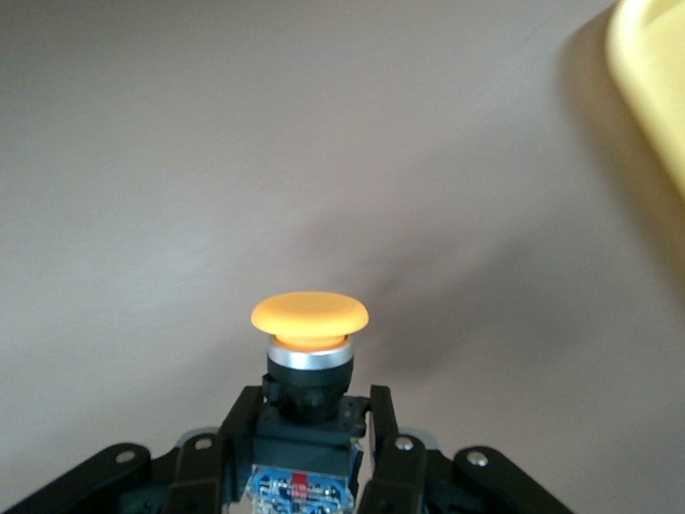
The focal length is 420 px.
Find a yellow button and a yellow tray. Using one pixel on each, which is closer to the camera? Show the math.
Yellow button: pixel (307, 320), depth: about 12.8 cm
Yellow tray: pixel (645, 38), depth: about 23.6 cm
Depths: 12.8 < 23.6
Closer to the camera: yellow button
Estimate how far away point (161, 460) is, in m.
0.12
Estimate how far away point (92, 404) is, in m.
0.25
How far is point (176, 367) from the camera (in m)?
0.25
